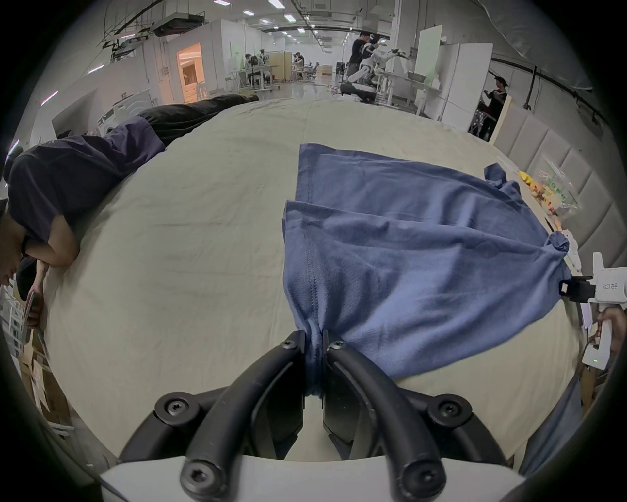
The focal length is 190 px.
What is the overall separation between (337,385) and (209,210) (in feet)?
0.758

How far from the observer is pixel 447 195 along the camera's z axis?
0.236 metres

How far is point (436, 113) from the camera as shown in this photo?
2294 millimetres

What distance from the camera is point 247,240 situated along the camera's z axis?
0.606ft

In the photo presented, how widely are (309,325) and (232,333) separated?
0.067 m

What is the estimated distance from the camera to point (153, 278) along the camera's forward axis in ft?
0.503

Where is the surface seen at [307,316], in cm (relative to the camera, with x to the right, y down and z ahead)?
(-0.4, 4.4, 12.1)

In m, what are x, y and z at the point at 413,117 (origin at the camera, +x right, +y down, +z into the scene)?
(0.439, -0.588, 0.600)

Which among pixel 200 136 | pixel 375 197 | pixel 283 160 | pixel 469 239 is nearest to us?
pixel 469 239

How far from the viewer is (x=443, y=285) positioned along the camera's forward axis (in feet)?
0.461

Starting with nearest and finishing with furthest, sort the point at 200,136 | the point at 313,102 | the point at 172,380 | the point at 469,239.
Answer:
the point at 172,380, the point at 469,239, the point at 200,136, the point at 313,102

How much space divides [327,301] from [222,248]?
0.403 ft

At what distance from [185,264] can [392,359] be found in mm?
209

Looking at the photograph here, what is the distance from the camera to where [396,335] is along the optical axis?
12.1cm

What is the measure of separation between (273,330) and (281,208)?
0.449 feet

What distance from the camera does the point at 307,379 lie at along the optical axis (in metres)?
0.088

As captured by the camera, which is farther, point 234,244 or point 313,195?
point 313,195

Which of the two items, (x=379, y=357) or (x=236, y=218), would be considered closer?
(x=379, y=357)

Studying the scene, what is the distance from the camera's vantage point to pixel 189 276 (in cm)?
15.8

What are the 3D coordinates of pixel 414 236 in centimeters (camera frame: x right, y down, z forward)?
(10.3, -1.6, 17.2)

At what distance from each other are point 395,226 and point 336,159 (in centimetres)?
16.4

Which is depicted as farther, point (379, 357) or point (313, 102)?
point (313, 102)

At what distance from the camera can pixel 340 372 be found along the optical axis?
0.227 feet
